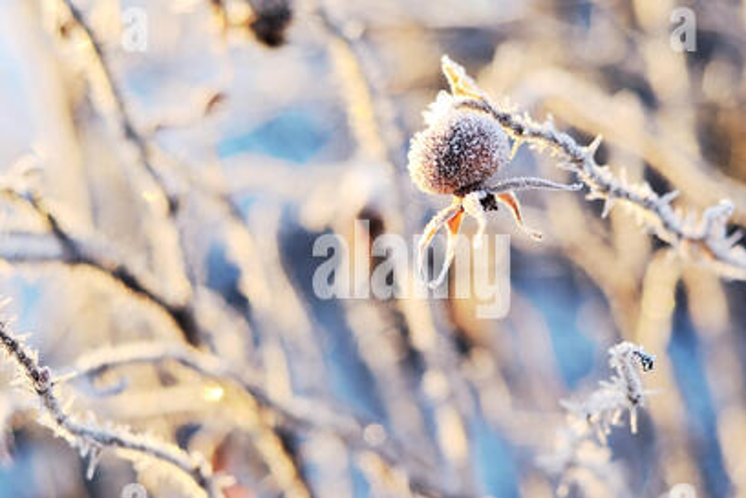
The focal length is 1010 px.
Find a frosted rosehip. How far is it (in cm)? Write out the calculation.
Pixel: (458, 152)
Edges: (408, 171), (503, 132)
Apparent size = sqrt((503 - 408)^2 + (171 - 132)^2) = 103 px
Physical size ≈ 1.6 cm
Distance from the camera = focal length * physical size / apparent size = 1010 * 1.6 / 103 = 15.7 cm
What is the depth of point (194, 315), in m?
0.22
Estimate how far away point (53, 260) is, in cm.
19.7
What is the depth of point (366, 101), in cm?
20.6
